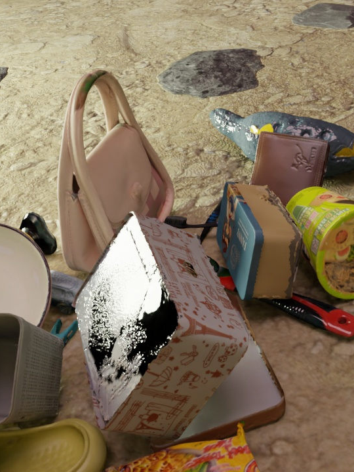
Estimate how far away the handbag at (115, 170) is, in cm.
74.6
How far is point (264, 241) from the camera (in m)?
0.665
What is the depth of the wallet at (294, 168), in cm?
82.9
